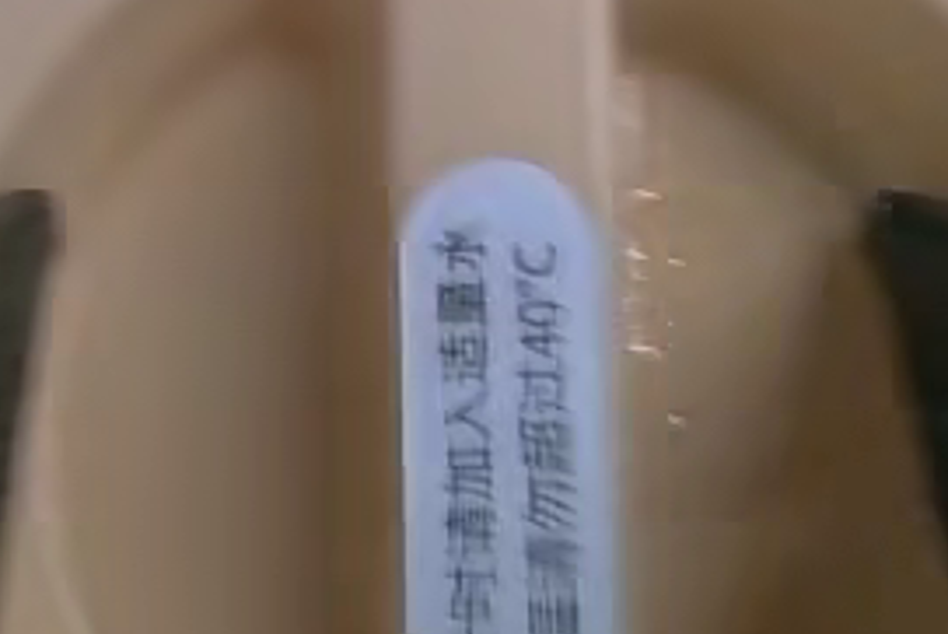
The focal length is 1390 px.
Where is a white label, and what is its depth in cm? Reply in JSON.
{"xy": [508, 443], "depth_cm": 8.1}
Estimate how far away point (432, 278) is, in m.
0.09
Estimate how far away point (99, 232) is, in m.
0.11
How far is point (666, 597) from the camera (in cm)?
9.7
